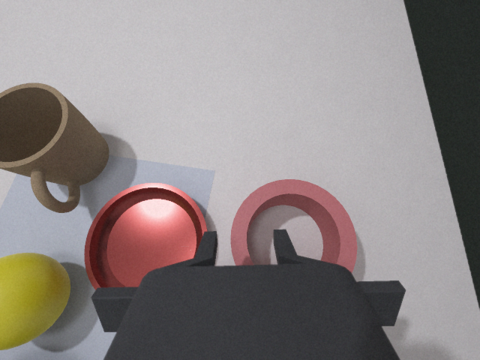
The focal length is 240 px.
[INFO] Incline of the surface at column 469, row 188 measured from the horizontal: 90 degrees
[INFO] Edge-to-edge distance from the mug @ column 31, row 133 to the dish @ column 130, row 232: 0.8 inches
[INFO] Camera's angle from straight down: 18 degrees
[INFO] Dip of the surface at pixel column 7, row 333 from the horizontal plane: 51 degrees
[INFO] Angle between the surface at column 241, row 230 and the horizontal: 0 degrees
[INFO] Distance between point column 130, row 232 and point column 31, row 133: 5.8 inches
